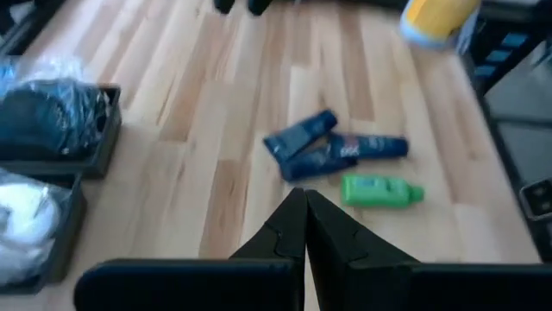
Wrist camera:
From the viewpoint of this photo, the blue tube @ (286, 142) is 37.6 centimeters away.
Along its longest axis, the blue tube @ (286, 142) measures 10.4 centimeters.
